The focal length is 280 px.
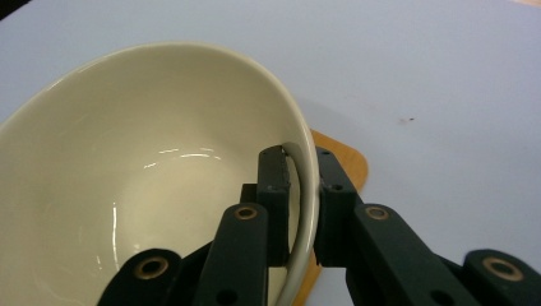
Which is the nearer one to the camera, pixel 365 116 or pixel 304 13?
pixel 365 116

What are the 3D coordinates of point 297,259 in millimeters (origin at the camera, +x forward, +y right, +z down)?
(76, 8, 29)

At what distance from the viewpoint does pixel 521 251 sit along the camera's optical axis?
0.13 metres

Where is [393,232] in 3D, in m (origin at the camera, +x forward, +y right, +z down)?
(0.064, 0.029, 0.018)

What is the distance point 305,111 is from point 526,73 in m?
0.15

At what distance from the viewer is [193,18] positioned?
23.0 cm

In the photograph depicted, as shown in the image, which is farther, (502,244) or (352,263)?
(502,244)

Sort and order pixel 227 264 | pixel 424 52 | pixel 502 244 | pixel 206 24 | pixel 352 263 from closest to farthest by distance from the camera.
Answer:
pixel 227 264, pixel 352 263, pixel 502 244, pixel 424 52, pixel 206 24

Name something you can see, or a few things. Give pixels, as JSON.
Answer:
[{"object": "bowl", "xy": [128, 177]}, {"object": "coaster", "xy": [350, 167]}]

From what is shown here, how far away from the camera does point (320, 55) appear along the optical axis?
0.20 m

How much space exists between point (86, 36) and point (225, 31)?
4.59 inches

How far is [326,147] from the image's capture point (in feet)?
0.53

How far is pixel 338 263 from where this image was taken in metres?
0.08

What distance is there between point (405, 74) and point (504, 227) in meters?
0.11

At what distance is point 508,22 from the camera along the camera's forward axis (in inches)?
8.17

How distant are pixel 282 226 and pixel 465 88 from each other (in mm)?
174

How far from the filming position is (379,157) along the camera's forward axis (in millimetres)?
161

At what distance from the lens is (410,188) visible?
151 millimetres
